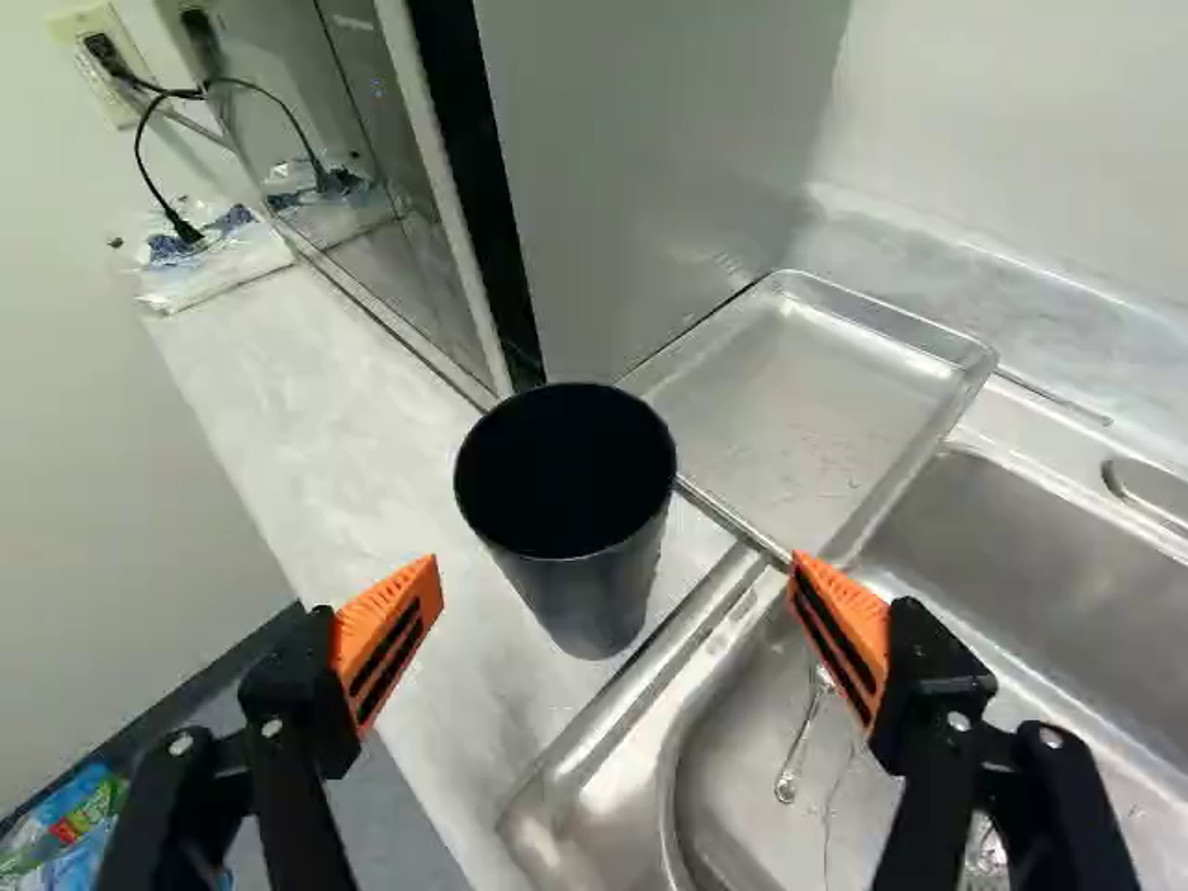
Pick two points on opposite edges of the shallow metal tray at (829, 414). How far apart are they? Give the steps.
Actual span ≈ 23.5 cm
Endpoints: (706, 321), (911, 477)
Apparent span = √((911 − 706)² + (477 − 321)²) = 258 px
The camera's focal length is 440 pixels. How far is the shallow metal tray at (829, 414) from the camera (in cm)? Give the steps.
Distance = focal length × actual span ÷ apparent span = 440 × 23.5 ÷ 258 = 40.1 cm
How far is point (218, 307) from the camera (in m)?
0.53
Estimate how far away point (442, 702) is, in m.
0.27
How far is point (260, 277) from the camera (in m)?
0.57
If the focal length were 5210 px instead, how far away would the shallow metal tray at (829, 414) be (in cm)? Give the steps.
Distance = focal length × actual span ÷ apparent span = 5210 × 23.5 ÷ 258 = 474.6 cm
